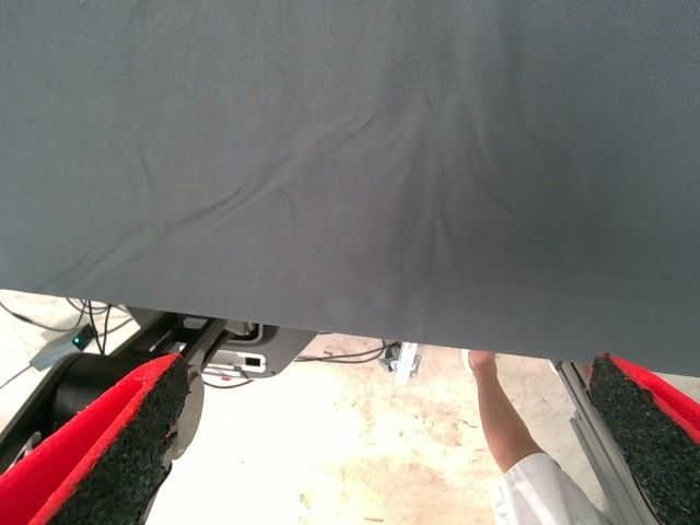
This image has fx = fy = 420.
**Roughly how far is the surface at column 450, row 229 from the surface at column 108, row 32 in the actual scene?**
approximately 19.1 cm

**Roughly how far is the surface at column 429, row 307 from the surface at column 669, row 361 in the actual scene?**
approximately 16.8 cm

**Roughly how far is the surface at column 451, row 267 from the surface at column 46, row 381 in the actual scene?**
approximately 32.8 cm

**Distance of the surface at column 669, row 361 from the lens?**
approximately 27.6 cm

**What's the range from the camera to the surface at column 429, row 307?**
approximately 26.2 cm

**How much distance separates the camera from the surface at column 450, row 229?**
approximately 23.4 cm

**What's the camera's distance to the surface at column 108, row 32?**
approximately 18.9 cm

